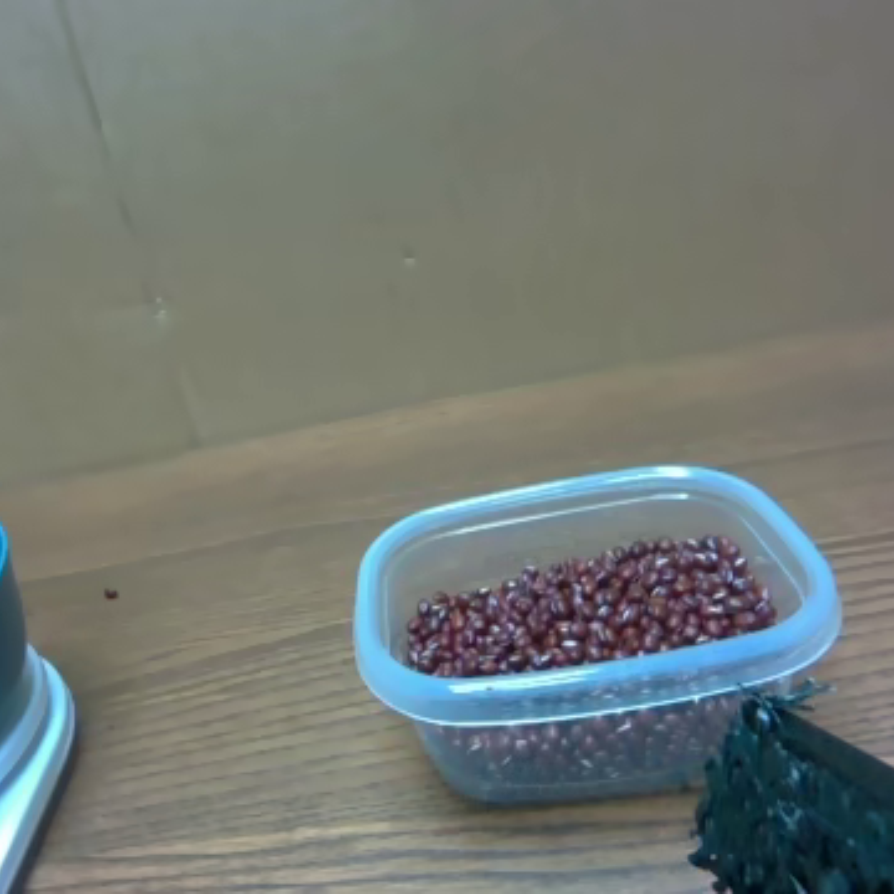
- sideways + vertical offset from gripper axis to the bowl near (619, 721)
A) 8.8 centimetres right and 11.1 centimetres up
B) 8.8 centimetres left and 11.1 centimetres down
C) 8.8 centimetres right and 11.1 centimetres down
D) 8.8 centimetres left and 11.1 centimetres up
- C
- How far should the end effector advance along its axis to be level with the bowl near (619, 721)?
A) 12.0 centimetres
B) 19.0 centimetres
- A
